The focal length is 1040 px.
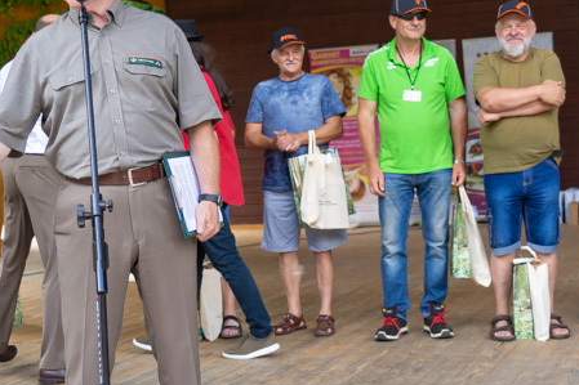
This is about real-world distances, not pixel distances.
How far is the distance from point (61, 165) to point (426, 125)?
8.01 ft

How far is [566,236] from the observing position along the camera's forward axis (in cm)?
925

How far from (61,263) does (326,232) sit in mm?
2483

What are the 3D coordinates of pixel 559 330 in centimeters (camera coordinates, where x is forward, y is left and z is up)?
(485, -128, -65)

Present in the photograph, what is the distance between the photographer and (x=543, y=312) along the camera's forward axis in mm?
4816

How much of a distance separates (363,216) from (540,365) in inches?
277

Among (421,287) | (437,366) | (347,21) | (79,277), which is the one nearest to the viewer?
(79,277)

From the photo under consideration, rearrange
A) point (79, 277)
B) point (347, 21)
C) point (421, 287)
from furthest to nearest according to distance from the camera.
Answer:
point (347, 21) > point (421, 287) > point (79, 277)

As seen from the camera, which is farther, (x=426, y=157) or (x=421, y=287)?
(x=421, y=287)

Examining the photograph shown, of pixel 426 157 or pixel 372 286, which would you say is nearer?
pixel 426 157

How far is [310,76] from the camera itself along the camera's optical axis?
524 centimetres

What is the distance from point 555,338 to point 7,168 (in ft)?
8.63

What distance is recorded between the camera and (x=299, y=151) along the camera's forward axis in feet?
16.9

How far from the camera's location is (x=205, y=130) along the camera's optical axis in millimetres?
2925

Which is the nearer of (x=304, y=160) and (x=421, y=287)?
(x=304, y=160)

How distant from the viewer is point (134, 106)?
2.77m

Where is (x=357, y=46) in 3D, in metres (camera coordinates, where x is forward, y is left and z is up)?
(11.36, -0.75, 1.60)

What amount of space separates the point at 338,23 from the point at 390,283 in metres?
6.69

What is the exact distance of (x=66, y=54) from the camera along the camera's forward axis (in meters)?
2.78

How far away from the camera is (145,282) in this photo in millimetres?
2829

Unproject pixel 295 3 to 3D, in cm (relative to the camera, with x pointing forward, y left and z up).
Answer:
(1158, -7, 211)

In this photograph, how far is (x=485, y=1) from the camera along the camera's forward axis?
10.8 meters

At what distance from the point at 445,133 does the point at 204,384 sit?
1648mm
